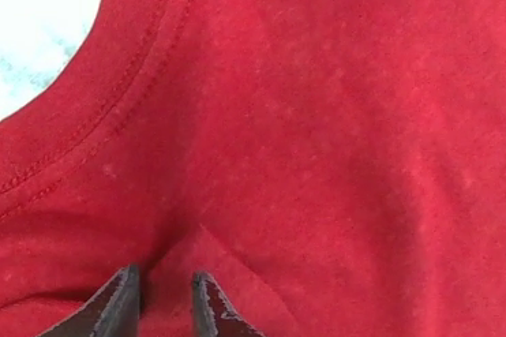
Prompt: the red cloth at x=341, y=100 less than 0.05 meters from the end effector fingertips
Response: No.

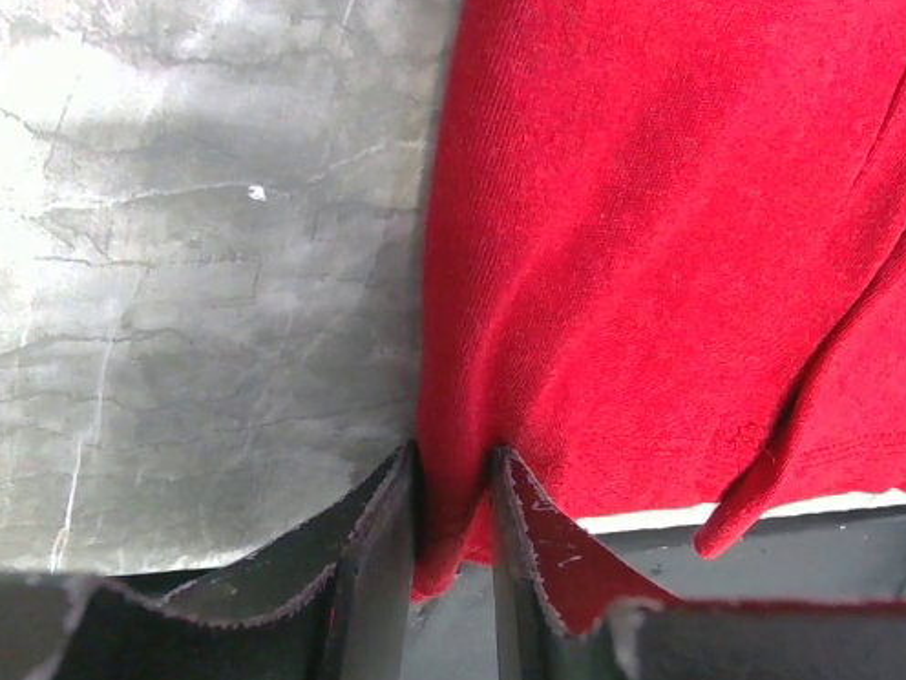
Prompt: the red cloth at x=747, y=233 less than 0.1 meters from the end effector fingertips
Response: Yes.

